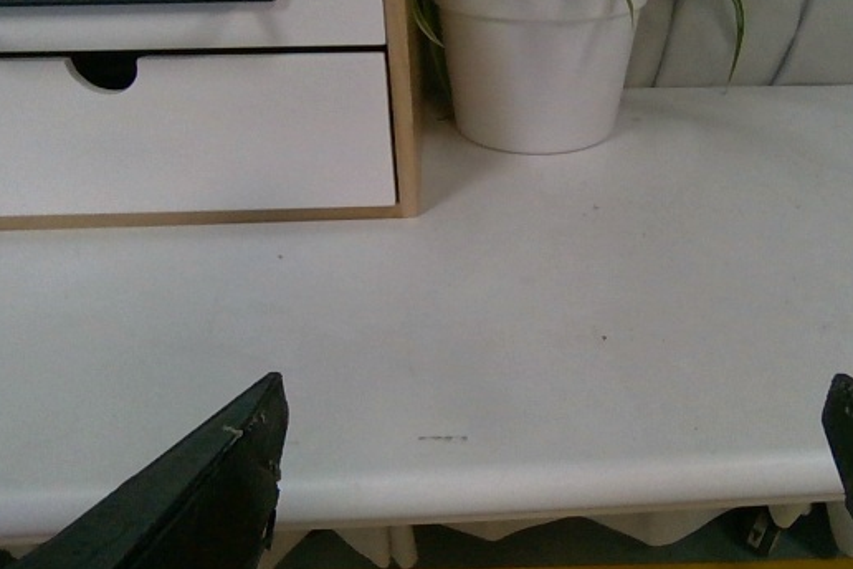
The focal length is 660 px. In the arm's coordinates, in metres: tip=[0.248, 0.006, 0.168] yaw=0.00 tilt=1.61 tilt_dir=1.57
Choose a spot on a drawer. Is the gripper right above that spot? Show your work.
Drawer: pixel (331, 4)
Where the gripper would land: below the picture
Gap right in the picture ~ -0.096 m
Gap up in the picture ~ 0.306 m
Picture right, in the arm's axes = (cos(yaw), sin(yaw)) = (cos(0.00), sin(0.00)) = (1.000, 0.000)
Picture up, in the arm's axes = (-sin(yaw), cos(yaw)) = (0.000, 1.000)
Move = gap right * picture right + gap up * picture up = -0.096 * (1.000, 0.000) + 0.306 * (0.000, 1.000) = (-0.096, 0.306) m
Goal = tip + move = (0.248, 0.006) + (-0.096, 0.306) = (0.152, 0.312) m
Length of the move = sqrt((-0.096)**2 + 0.306**2) = 0.321 m
Lined up (within 0.02 m)? 0.321 >= 0.02, so no
